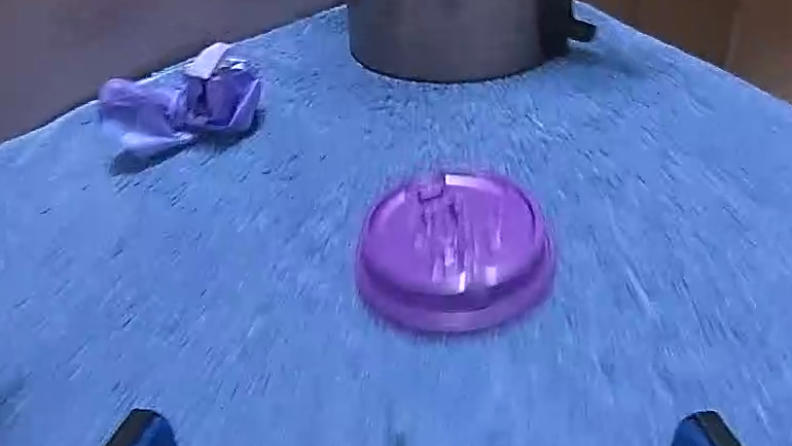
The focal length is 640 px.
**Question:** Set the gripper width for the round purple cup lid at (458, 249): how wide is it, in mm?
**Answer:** 75 millimeters

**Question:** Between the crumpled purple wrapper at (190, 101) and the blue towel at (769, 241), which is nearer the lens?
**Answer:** The blue towel

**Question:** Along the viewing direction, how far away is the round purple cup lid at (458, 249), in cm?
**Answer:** 23.7 centimeters

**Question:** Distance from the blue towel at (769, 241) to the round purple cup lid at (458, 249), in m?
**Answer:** 0.141 meters

